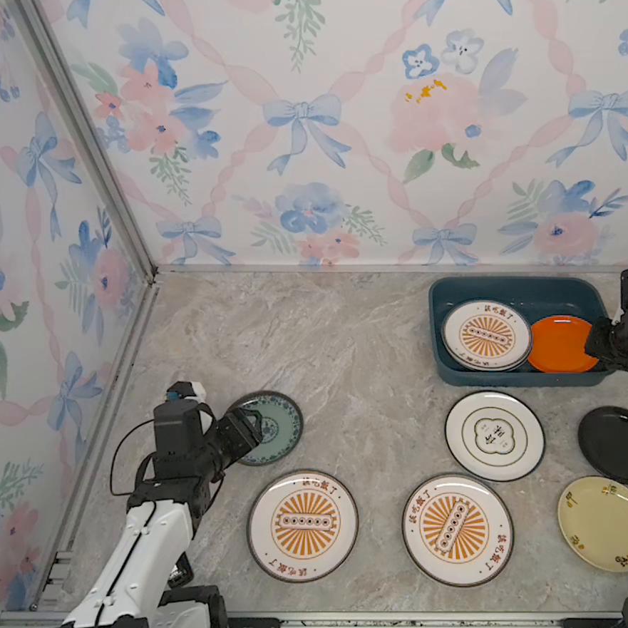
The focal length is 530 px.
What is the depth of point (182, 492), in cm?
61.5
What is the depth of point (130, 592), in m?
0.469
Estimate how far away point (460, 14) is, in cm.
85.8
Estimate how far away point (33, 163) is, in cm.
86.1
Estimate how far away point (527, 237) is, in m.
1.209
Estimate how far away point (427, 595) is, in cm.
80.2
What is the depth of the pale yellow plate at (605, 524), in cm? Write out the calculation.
Edge pixels: (605, 477), (605, 570)
True span ≈ 15.0 cm
Span in the image = 570 − 477 = 93 px
Distance from the camera = focal length × true span ÷ span in the image = 530 × 15.0 ÷ 93 = 85.5 cm
